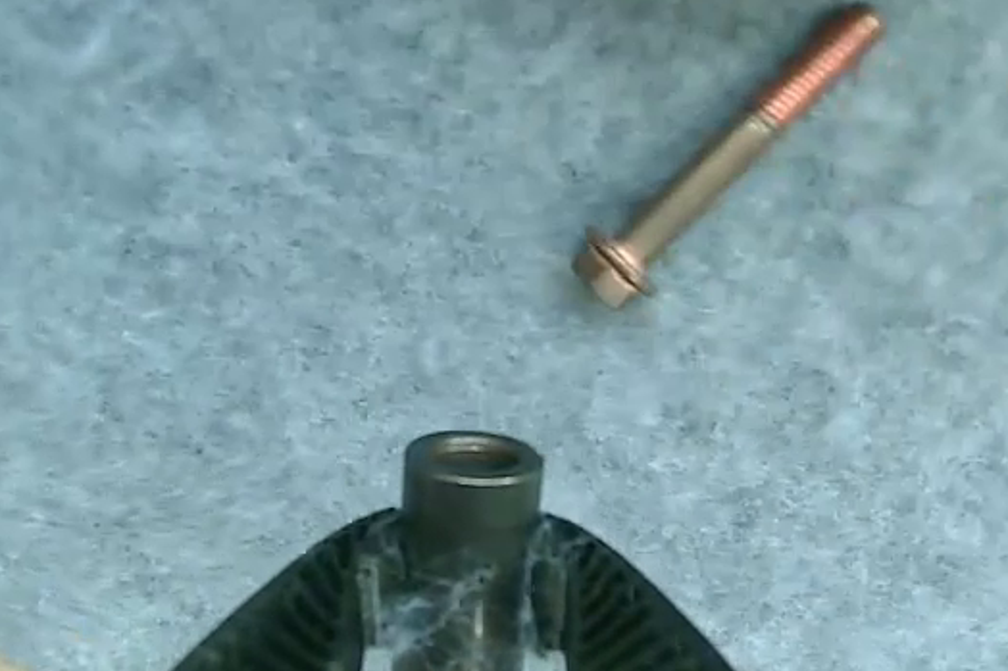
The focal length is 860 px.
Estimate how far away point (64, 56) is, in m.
0.179
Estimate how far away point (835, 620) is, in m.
0.224
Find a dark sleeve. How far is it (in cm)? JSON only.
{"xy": [474, 481], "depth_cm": 10.5}
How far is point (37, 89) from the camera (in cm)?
18.1
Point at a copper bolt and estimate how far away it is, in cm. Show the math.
Position in the image: (724, 156)
Opposite edges: (591, 289), (857, 3)
Apparent span = √((857 − 591)² + (289 − 3)²) = 391 px
True span ≈ 7.5 cm
Depth = focal length × true span ÷ apparent span = 860 × 7.5 ÷ 391 = 16.5 cm
